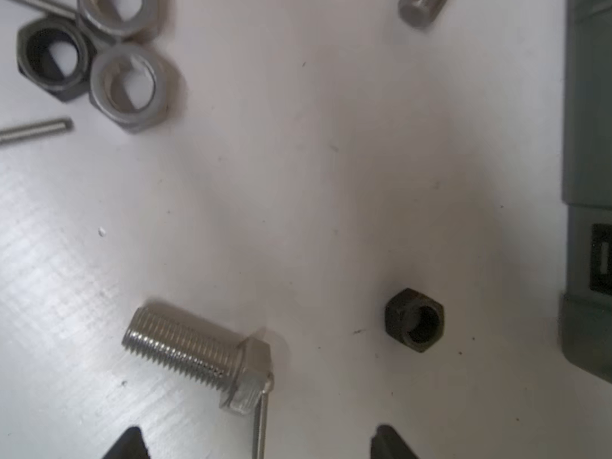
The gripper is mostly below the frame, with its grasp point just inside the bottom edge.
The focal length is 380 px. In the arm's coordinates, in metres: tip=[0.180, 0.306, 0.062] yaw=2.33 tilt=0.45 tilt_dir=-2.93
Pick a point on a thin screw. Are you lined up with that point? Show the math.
Thin screw: pixel (258, 436)
Where the gripper would land: (231, 379)
Error right in the picture ≈ 0.014 m
Error up in the picture ≈ -0.032 m
Picture right, in the arm's axes = (cos(yaw), sin(yaw)) = (cos(2.33), sin(2.33)) = (-0.688, 0.725)
Picture up, in the arm's axes = (-sin(yaw), cos(yaw)) = (-0.725, -0.688)
Move = error right * picture right + error up * picture up = 0.014 * (-0.688, 0.725) + (-0.032) * (-0.725, -0.688) = (0.014, 0.032) m
Target = tip + move = (0.180, 0.306) + (0.014, 0.032) = (0.194, 0.338) m
Length of the move = sqrt(0.014^2 + 0.032^2) = 0.035 m
Lined up (within 0.02 m)? 0.035 >= 0.02, so no
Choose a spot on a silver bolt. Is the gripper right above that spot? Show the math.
Silver bolt: pixel (193, 353)
Where the gripper would land: (231, 379)
Error right in the picture ≈ -0.012 m
Error up in the picture ≈ 0.007 m
Picture right, in the arm's axes = (cos(yaw), sin(yaw)) = (cos(2.33), sin(2.33)) = (-0.688, 0.725)
Picture up, in the arm's axes = (-sin(yaw), cos(yaw)) = (-0.725, -0.688)
Move = error right * picture right + error up * picture up = -0.012 * (-0.688, 0.725) + 0.007 * (-0.725, -0.688) = (0.003, -0.014) m
Target = tip + move = (0.180, 0.306) + (0.003, -0.014) = (0.183, 0.292) m
Length of the move = sqrt(0.003^2 + (-0.014)^2) = 0.014 m
Lined up (within 0.02 m)? 0.014 < 0.02, so yes
